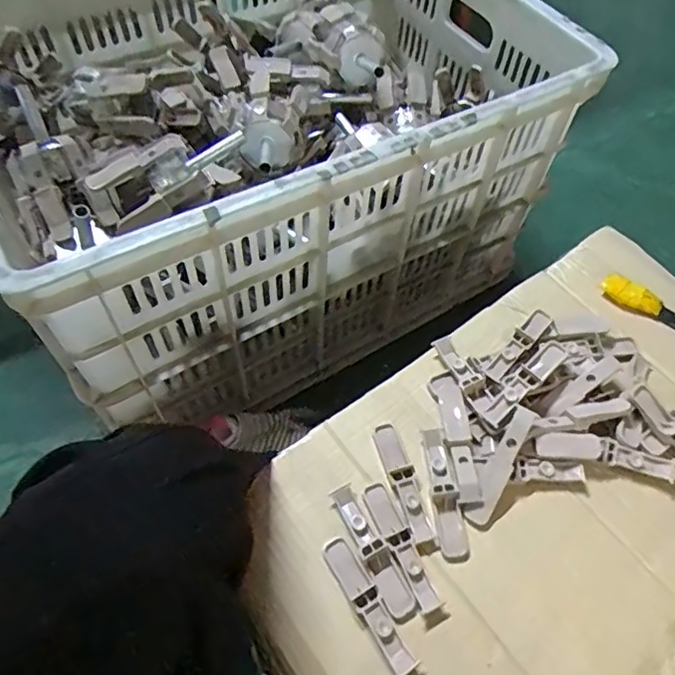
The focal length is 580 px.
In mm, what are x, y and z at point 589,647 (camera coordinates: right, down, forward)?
(178, 218, 417)

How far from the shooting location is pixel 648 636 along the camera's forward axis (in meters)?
0.421

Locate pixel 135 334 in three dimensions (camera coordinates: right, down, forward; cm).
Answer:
(-18.6, -0.4, 54.6)

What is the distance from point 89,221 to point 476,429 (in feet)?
1.390

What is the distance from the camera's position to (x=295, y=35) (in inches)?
29.09

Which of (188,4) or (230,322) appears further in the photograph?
(188,4)

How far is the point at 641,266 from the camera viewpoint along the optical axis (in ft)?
1.981

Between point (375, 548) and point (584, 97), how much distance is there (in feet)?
1.766

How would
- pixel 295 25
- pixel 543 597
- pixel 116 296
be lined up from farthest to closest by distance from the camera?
pixel 295 25
pixel 116 296
pixel 543 597

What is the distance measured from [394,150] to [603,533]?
36.9 cm

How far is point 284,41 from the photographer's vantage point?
0.746 metres

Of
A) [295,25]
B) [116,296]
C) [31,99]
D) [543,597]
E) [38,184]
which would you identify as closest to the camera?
[543,597]

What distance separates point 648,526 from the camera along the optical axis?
46.1 cm

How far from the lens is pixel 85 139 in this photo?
2.362 ft

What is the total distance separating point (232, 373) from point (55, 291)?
0.267 m

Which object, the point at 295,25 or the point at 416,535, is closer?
the point at 416,535

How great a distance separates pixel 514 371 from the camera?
0.498 m

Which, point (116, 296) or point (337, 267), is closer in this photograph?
point (116, 296)

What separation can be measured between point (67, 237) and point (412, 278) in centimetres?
42.2

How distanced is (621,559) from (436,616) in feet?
0.498

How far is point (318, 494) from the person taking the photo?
46.4 cm

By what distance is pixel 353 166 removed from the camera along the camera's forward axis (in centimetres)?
51.8

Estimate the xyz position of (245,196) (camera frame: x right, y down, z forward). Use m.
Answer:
(-0.077, -0.118, 0.480)
